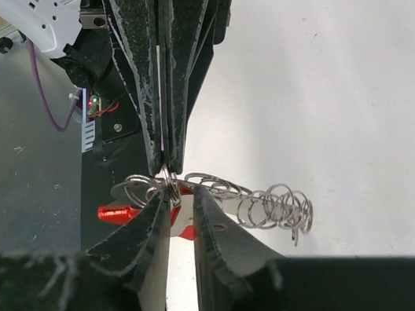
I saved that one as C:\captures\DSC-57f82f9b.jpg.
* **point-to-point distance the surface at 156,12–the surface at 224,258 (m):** 0.097
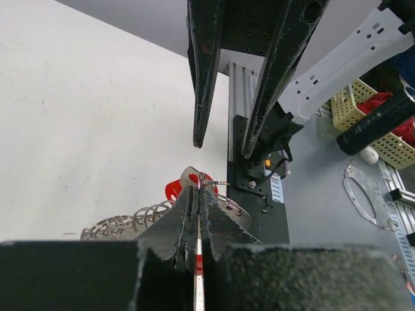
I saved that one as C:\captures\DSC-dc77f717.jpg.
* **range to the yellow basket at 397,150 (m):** 0.833
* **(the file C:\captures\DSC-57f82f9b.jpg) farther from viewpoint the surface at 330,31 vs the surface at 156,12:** surface at 330,31
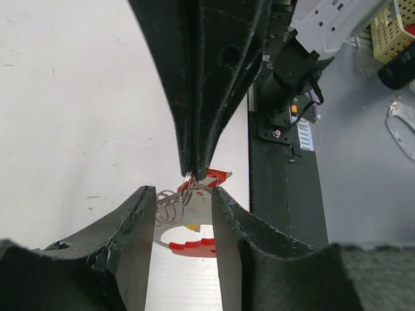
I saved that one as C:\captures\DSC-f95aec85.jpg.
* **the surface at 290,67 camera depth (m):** 0.479
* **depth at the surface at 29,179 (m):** 0.367
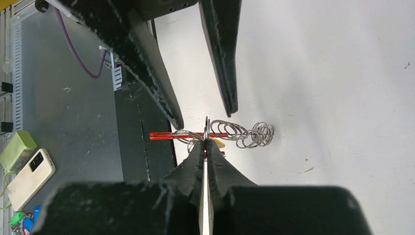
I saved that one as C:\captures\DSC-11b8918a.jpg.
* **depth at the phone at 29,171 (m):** 0.557
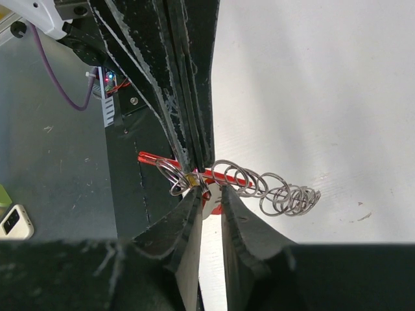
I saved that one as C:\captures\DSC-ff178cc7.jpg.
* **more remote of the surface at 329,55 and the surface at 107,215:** surface at 107,215
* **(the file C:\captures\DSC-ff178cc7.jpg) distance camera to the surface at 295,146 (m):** 0.376
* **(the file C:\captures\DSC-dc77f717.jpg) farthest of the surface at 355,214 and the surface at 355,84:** surface at 355,84
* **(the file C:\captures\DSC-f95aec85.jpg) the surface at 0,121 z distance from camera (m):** 0.388
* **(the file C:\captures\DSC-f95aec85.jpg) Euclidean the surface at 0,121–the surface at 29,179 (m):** 0.104
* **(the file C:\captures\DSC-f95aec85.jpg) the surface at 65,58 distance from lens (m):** 0.471
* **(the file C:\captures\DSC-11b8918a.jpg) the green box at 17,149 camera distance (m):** 0.559
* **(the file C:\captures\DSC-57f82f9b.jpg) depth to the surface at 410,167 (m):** 0.394
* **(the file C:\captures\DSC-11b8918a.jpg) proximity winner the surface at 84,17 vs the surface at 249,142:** surface at 84,17
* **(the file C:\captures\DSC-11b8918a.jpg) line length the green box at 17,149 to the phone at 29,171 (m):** 0.068
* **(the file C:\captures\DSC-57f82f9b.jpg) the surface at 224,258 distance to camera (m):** 0.074
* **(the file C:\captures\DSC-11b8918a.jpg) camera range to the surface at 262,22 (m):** 0.407
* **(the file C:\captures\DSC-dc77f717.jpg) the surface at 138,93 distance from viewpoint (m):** 0.565
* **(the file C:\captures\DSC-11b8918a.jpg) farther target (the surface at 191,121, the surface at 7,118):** surface at 7,118
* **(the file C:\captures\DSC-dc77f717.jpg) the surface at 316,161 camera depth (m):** 0.710
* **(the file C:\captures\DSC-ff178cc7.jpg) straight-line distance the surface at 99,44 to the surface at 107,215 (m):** 0.288
